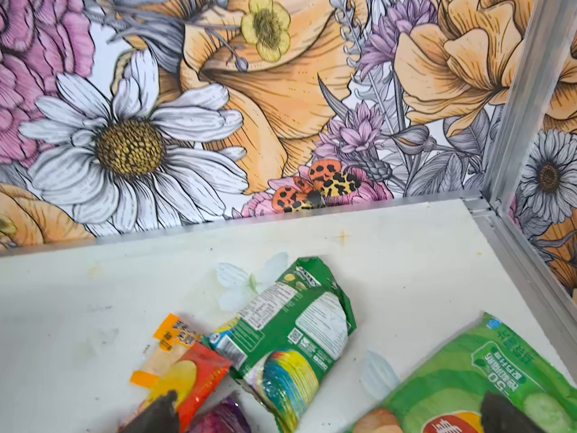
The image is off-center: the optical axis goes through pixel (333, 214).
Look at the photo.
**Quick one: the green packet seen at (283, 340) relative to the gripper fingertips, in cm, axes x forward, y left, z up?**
[22.7, 4.5, -5.0]

